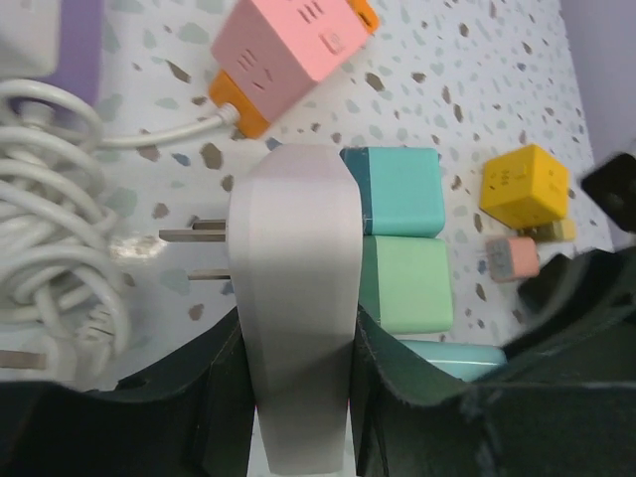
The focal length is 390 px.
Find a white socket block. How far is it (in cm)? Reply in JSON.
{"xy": [294, 221], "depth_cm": 8.5}
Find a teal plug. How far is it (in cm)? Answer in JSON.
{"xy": [404, 277], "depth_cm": 16.0}
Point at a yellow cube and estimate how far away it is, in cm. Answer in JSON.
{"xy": [524, 189], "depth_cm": 36.2}
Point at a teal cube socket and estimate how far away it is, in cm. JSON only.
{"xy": [398, 179], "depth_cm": 17.2}
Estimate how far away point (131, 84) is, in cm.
24.3
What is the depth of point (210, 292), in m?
0.247
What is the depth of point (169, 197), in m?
0.244
